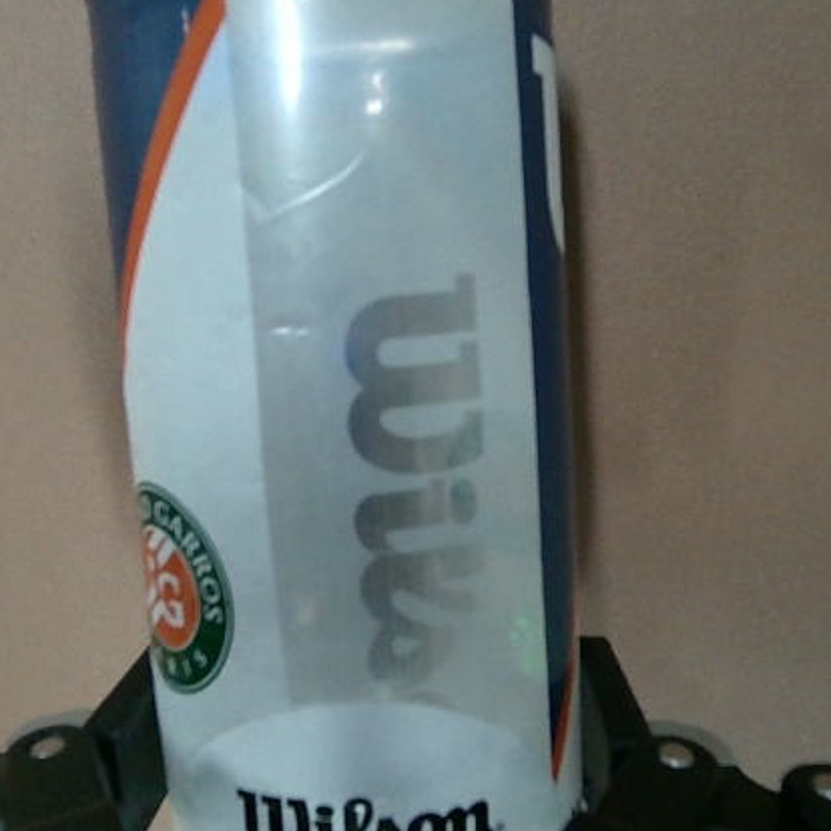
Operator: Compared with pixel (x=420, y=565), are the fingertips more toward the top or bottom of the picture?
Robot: Bottom
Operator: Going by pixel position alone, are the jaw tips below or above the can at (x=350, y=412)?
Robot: Below
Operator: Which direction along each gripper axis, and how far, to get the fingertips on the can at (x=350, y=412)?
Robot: Left by 0.0 centimeters, up by 6.6 centimeters, back by 5.8 centimeters
